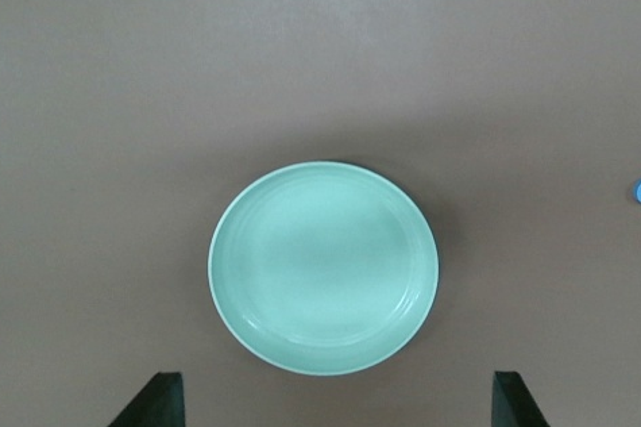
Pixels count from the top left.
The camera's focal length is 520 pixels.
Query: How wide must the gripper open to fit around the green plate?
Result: 19.9 cm.
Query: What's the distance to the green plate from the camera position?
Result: 47.2 cm.
